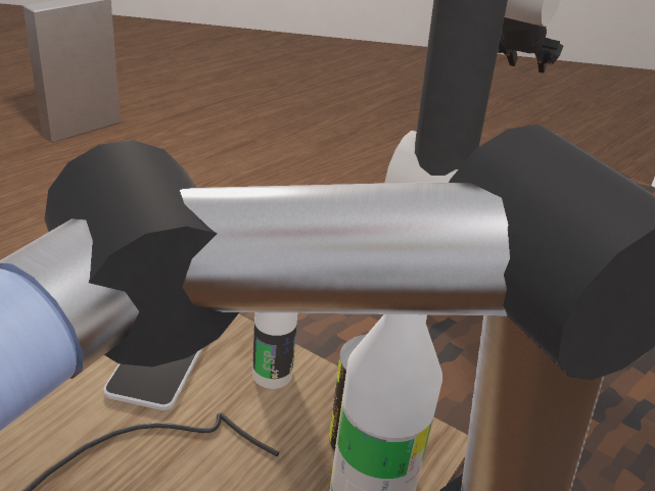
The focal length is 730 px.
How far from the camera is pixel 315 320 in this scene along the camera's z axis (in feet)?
3.003

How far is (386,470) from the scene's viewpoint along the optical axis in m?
0.596

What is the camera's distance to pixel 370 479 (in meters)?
0.605

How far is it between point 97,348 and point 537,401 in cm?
21.7

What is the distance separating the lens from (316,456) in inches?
29.10

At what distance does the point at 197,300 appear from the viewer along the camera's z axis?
364 mm

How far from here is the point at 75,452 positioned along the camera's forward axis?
2.330ft

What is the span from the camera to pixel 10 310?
1.012 feet

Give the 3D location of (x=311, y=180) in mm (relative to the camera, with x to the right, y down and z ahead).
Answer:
(-62, -245, 2752)

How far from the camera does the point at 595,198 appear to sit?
30.9 centimetres

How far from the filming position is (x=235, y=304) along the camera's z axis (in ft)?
1.188

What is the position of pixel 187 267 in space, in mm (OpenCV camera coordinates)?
(-67, 11, 352)

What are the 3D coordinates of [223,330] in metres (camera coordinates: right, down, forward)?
(-0.055, 0.045, 0.386)

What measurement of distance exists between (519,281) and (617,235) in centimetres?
4.5

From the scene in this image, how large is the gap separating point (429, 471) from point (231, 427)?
0.206 meters

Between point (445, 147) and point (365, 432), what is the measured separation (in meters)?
0.394
